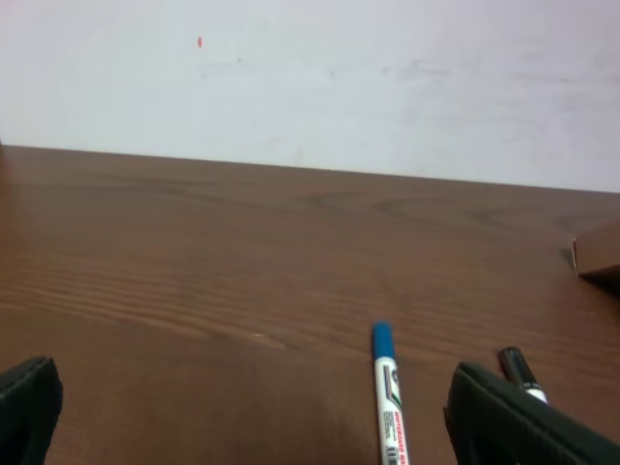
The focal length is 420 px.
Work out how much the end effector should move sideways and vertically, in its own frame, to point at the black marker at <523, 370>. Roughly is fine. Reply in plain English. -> The in-plane displacement from the gripper axis to the black marker at <523, 370> amounts to 19 cm right and 14 cm down.
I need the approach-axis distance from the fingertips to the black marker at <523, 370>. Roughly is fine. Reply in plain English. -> Depth-wise, along the approach, the black marker at <523, 370> lies in front of the fingers by 15 cm.
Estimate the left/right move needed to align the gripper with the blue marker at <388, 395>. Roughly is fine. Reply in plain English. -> The side offset from the fingertips to the blue marker at <388, 395> works out to 9 cm right.
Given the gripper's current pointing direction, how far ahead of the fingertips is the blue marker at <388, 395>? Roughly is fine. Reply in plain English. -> Along where the gripper points, the separation between its tips and the blue marker at <388, 395> is 13 cm.
